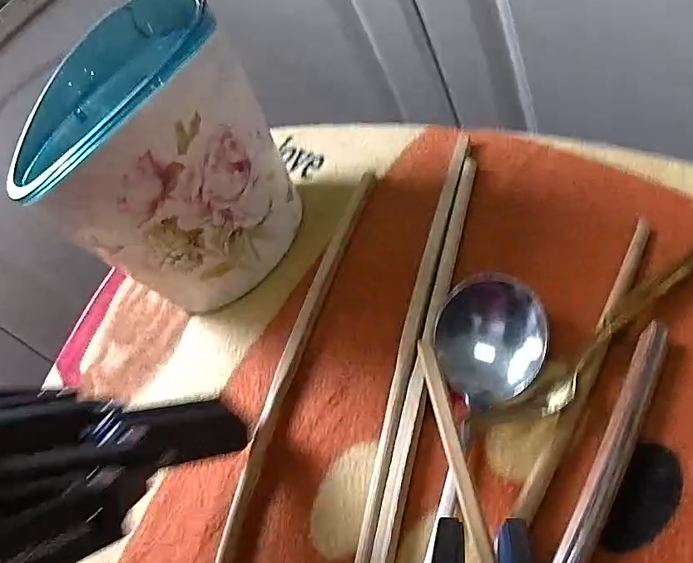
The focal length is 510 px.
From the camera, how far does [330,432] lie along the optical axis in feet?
0.605

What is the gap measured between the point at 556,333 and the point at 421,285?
0.057 meters

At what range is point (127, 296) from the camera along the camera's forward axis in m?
0.320

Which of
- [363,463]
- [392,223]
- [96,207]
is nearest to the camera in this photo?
[363,463]

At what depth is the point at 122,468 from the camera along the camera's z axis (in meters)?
0.140

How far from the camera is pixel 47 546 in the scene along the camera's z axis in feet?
0.332

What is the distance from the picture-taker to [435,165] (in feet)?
0.828

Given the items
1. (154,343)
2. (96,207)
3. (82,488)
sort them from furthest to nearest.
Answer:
(154,343)
(96,207)
(82,488)

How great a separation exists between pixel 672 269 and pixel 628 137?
36.7 centimetres

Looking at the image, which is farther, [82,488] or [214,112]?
[214,112]

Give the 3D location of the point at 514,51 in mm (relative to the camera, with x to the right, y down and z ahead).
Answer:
(148, -236, 456)

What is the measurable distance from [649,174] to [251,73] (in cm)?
63.1

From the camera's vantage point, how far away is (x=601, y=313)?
0.526ft

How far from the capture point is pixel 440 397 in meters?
0.167

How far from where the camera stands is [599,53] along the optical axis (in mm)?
399

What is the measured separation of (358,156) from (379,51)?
0.330 metres

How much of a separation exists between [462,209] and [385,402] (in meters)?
0.091

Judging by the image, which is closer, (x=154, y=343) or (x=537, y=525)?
(x=537, y=525)

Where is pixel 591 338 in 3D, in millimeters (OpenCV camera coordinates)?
(80, 17, 155)

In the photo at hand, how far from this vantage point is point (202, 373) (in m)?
0.238

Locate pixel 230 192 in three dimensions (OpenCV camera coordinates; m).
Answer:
(-0.052, -0.040, 0.222)

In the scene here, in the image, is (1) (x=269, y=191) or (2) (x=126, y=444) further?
(1) (x=269, y=191)

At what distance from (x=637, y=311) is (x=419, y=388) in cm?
8.1
